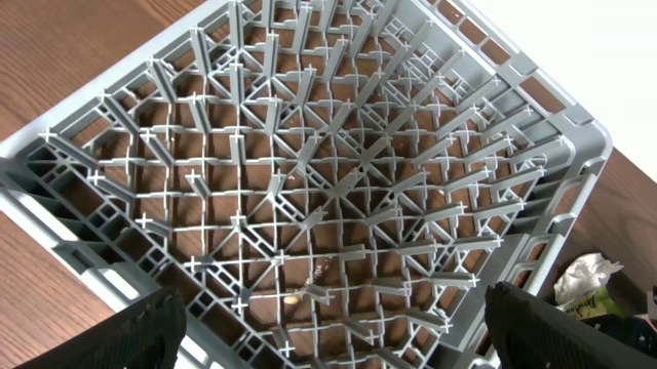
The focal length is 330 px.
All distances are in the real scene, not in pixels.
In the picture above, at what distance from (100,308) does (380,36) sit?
0.481 meters

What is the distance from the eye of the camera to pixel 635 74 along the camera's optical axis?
17.51 inches

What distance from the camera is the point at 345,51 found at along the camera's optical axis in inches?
18.37

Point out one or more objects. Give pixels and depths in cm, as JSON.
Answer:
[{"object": "grey dish rack", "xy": [329, 186], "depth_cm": 40.7}]

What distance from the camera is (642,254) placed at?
49.9 centimetres

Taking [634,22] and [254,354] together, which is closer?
[254,354]

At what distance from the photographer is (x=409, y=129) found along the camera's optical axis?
17.87 inches

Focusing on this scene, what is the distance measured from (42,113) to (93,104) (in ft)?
0.197

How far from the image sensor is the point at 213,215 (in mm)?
376

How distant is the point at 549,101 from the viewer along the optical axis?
443 mm

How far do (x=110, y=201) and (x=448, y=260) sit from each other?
1.303 feet

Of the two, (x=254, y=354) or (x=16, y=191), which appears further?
(x=254, y=354)

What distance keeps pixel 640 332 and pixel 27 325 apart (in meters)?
0.589

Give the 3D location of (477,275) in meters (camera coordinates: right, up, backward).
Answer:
(0.189, -0.116, -0.426)

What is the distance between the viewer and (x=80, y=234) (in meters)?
0.330

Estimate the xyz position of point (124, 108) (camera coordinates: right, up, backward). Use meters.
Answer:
(-0.238, 0.089, -0.381)

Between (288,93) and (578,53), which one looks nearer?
(288,93)

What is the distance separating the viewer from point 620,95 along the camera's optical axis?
477mm
